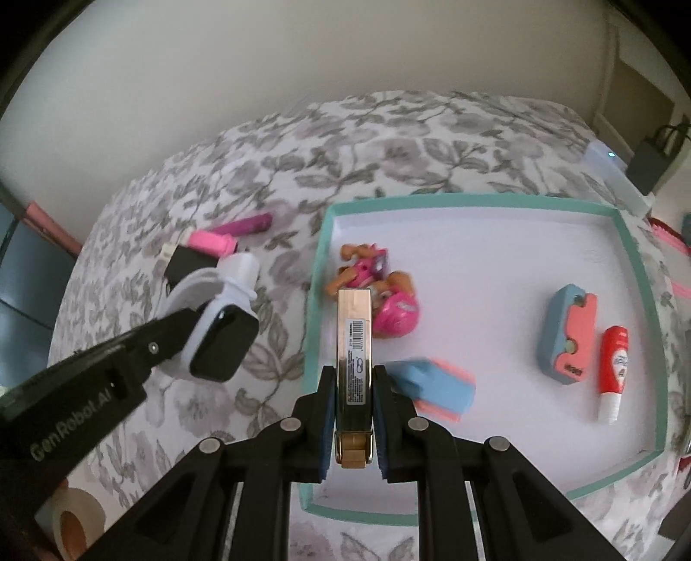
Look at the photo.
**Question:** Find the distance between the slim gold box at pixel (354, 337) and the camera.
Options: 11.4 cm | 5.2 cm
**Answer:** 11.4 cm

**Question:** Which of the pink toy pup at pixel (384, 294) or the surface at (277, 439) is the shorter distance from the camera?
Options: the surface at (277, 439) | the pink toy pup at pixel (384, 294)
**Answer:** the surface at (277, 439)

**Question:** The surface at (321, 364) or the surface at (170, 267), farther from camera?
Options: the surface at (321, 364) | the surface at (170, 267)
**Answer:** the surface at (170, 267)

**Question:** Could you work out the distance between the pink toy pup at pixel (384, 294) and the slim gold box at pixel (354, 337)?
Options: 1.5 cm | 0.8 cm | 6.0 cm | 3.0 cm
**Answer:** 6.0 cm

